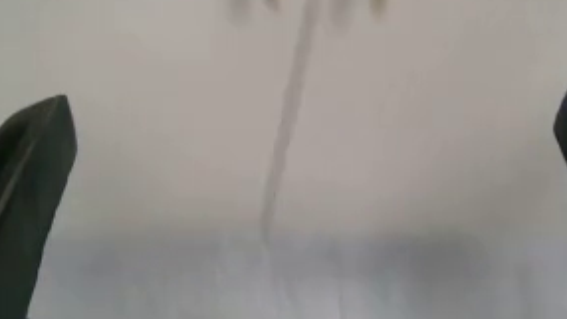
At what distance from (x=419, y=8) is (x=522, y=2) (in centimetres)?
8.0

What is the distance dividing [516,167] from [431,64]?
229 millimetres

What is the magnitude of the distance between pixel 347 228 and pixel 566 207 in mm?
275

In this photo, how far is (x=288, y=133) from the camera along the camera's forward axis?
61.2 cm

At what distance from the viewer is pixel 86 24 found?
1.551 ft

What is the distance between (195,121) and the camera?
0.584 meters

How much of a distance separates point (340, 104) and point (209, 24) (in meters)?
0.152

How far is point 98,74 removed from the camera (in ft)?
1.703

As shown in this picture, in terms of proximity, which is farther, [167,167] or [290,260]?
[290,260]

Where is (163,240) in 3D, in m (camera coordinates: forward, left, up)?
(0.786, 0.146, -0.097)

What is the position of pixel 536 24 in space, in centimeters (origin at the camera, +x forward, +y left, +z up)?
(51.7, -20.1, 10.8)

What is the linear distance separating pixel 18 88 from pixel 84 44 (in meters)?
0.081

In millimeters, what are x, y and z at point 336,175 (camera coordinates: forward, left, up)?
(685, -55, -16)

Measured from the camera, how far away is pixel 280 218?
75.4cm

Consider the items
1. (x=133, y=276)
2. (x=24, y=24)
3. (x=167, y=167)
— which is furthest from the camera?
(x=133, y=276)

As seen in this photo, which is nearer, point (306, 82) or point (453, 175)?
point (306, 82)

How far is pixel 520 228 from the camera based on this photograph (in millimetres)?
850

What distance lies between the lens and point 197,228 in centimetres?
76.7

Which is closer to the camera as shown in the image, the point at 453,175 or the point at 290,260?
the point at 453,175

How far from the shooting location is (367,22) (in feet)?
1.624

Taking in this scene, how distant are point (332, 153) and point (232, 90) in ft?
0.477

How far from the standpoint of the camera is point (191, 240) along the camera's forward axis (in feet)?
2.600

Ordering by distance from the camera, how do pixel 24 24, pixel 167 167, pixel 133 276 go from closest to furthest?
1. pixel 24 24
2. pixel 167 167
3. pixel 133 276
